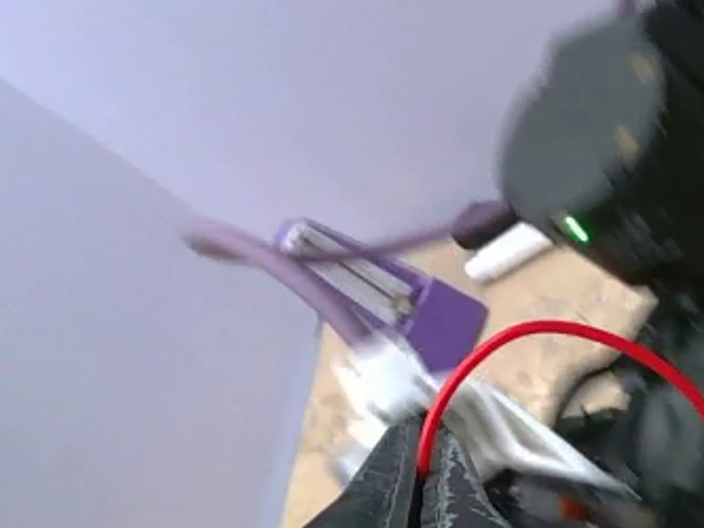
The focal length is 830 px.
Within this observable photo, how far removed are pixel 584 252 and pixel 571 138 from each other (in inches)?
1.21

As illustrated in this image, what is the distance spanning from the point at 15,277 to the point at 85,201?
132mm

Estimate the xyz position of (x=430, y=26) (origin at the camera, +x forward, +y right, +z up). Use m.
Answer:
(0.818, 0.078, 0.232)

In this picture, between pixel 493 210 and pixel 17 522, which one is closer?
pixel 17 522

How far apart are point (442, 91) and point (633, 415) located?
668mm

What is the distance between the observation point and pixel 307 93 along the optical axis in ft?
2.973

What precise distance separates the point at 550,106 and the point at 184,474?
74.4 cm

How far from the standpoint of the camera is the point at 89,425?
2.757 ft

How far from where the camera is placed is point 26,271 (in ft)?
2.875

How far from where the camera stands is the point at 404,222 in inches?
39.77

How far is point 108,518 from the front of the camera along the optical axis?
31.77 inches

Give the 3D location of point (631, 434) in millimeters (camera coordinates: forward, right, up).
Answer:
(236, 83, -51)

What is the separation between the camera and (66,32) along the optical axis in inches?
35.97

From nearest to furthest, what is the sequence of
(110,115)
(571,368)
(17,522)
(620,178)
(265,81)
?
(620,178), (571,368), (17,522), (265,81), (110,115)

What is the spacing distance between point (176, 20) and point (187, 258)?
0.280 m

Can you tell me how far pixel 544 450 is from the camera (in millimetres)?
218

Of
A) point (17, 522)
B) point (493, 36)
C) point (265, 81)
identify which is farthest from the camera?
point (265, 81)

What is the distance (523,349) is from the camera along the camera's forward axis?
0.729m

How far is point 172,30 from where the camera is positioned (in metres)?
0.885

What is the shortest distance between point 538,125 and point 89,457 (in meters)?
0.708

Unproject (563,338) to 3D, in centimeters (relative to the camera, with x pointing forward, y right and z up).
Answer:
(69.5, 18.3, -6.5)

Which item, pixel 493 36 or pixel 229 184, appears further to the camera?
pixel 229 184

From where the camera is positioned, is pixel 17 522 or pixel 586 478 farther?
pixel 17 522
